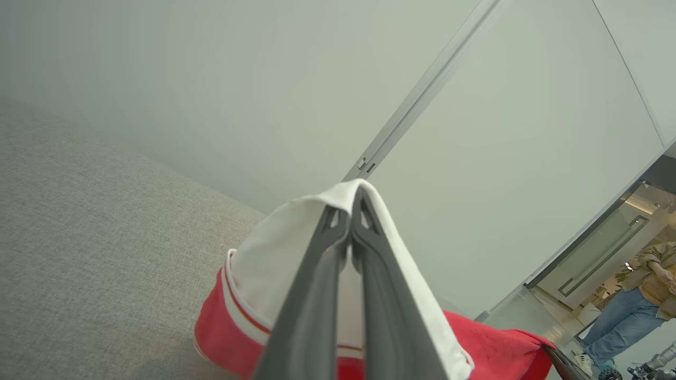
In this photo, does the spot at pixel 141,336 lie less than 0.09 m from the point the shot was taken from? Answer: No
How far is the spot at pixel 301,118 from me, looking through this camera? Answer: 0.649 m
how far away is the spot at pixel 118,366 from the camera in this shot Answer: 0.155 m
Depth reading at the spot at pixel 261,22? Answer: 0.549 m
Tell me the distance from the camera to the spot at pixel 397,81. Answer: 0.652 m
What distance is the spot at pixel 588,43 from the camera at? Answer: 0.697 m
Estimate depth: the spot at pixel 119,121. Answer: 0.579 m
